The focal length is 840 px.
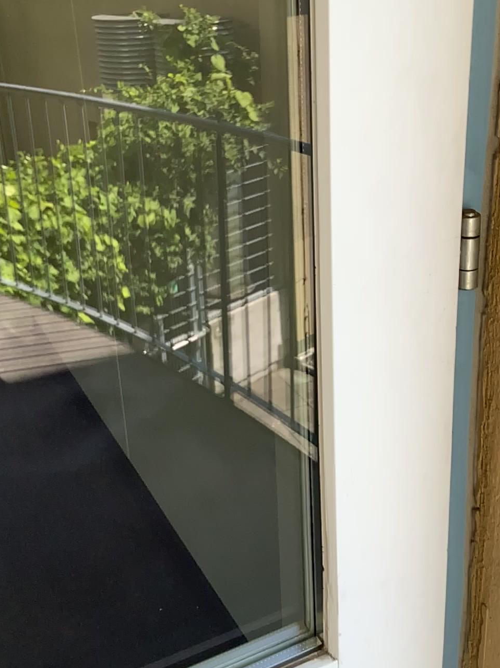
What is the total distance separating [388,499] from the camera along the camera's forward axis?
76cm

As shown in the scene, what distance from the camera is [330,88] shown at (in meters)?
0.59

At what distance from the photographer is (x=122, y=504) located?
8.51 feet

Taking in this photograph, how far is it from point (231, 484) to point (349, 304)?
4.18 feet

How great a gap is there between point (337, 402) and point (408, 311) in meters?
0.09

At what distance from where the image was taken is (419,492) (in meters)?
0.77

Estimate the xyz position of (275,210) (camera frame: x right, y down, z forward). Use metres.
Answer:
(0.04, -0.17, 1.16)

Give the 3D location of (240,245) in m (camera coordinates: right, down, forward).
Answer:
(-0.02, -0.17, 1.57)

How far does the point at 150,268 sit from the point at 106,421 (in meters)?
0.88

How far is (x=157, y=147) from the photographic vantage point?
5.89 feet

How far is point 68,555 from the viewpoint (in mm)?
2391

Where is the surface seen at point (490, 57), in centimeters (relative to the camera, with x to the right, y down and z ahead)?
(19, -22, 64)

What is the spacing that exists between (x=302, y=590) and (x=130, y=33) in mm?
1251

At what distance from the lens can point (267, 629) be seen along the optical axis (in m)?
1.87

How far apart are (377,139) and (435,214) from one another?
3.5 inches

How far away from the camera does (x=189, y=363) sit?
2.00m

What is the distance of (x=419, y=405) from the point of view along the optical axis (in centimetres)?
74

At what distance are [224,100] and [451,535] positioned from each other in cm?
90
